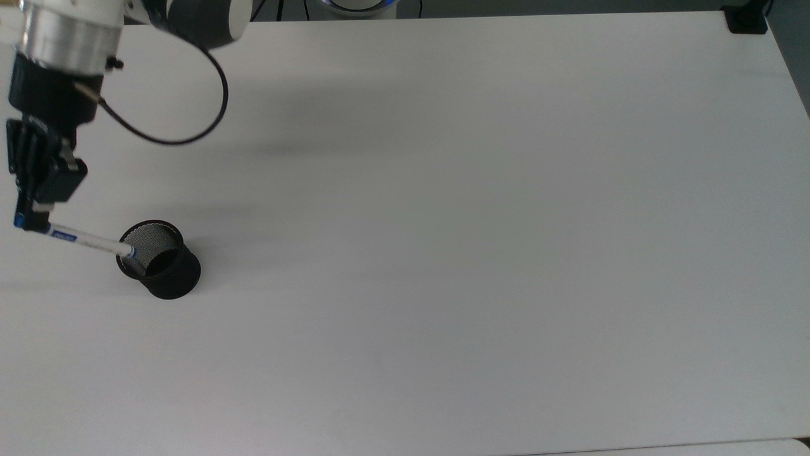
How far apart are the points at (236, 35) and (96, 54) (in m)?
0.144
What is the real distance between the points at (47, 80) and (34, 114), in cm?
3.5
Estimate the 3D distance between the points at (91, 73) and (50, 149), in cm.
8.3
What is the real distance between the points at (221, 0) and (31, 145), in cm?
23.1
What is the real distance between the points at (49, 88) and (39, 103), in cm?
1.7
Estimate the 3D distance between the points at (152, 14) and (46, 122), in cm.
15.2
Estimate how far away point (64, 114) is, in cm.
53.3
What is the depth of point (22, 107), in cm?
52.1
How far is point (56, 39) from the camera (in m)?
0.500
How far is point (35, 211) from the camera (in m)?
0.568
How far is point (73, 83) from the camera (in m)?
0.540
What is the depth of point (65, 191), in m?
0.553
